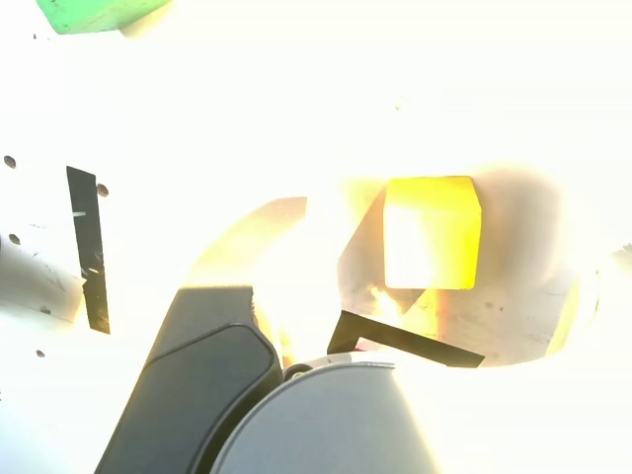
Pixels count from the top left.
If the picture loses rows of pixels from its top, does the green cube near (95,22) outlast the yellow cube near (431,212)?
No
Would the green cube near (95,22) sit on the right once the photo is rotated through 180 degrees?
Yes
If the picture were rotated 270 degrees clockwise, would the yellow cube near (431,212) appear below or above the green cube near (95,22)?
Above
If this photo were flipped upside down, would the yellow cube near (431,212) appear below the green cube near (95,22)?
No
